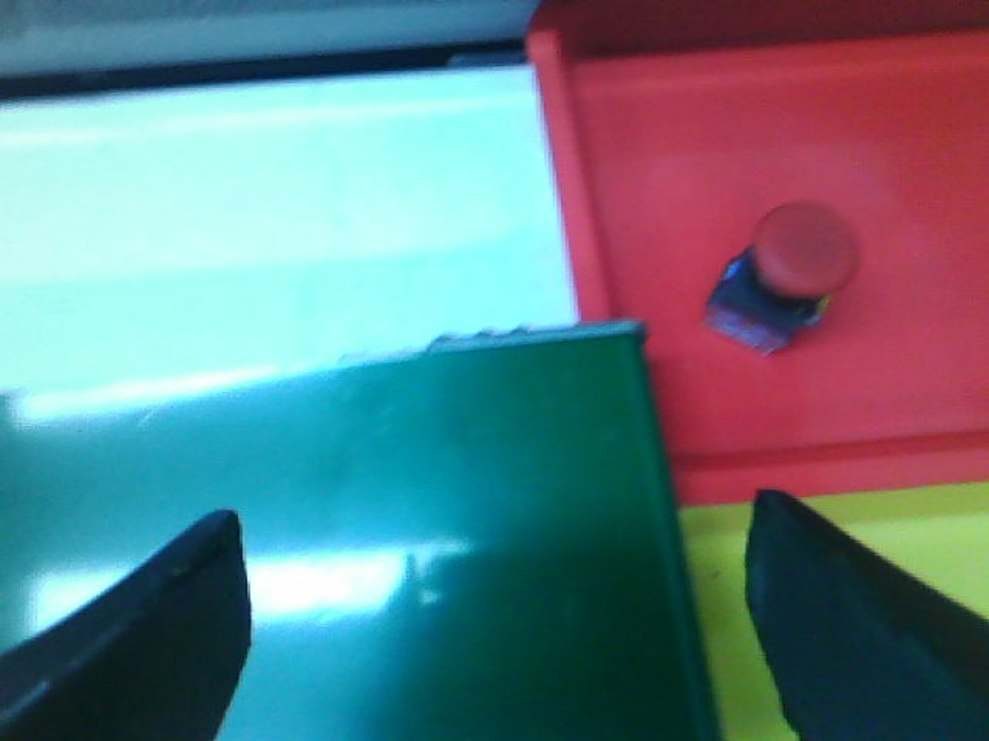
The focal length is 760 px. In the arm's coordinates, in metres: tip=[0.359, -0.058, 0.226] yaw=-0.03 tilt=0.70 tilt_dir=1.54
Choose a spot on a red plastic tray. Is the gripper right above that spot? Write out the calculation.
Red plastic tray: at (691, 122)
Going straight down, the gripper lands at: (507, 595)
Offset right in the picture ≈ 0.097 m
Offset up in the picture ≈ 0.227 m
Picture right, in the arm's axes = (cos(yaw), sin(yaw)) = (cos(-0.03), sin(-0.03)) = (1.000, -0.030)
Picture up, in the arm's axes = (-sin(yaw), cos(yaw)) = (0.030, 1.000)
Move = offset right × picture right + offset up × picture up = 0.097 × (1.000, -0.030) + 0.227 × (0.030, 1.000) = (0.104, 0.224) m
New position = tip + move = (0.359, -0.058) + (0.104, 0.224) = (0.463, 0.166) m
Distance to move = √(0.104² + 0.224²) = 0.247 m
Lined up (within 0.02 m)? 0.247 ≥ 0.02, so no
